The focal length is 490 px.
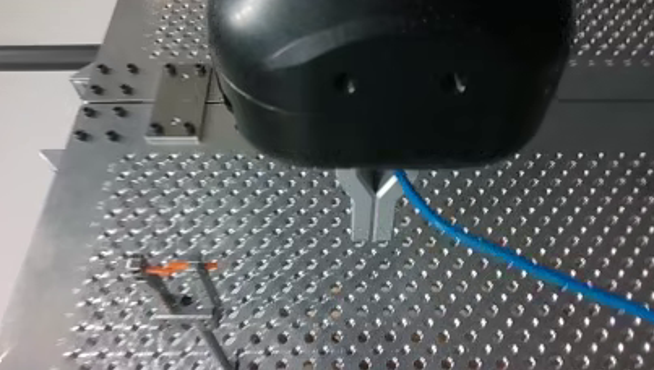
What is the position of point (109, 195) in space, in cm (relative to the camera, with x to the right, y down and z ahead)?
(-19.1, 0.9, 43.8)

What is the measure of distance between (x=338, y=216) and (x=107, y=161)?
21.9cm

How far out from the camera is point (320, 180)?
17.60 inches

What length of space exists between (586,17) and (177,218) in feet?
1.660

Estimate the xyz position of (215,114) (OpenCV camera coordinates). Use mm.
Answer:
(-110, -70, 493)

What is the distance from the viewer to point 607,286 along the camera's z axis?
39.0 centimetres

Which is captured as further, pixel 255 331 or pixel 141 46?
pixel 141 46

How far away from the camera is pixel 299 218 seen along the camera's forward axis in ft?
1.392

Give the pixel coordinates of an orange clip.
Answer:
(177, 266)

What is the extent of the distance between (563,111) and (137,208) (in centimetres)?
41.6

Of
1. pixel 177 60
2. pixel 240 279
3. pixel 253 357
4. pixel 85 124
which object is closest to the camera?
pixel 253 357

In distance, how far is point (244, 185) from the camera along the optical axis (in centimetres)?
44.7

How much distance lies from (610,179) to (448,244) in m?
0.170

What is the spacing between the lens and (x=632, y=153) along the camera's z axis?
1.521ft

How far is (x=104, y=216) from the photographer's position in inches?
16.76

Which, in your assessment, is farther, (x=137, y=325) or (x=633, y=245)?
(x=633, y=245)

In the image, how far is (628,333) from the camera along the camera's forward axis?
0.365m

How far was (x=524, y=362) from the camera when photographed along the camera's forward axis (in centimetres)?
35.3
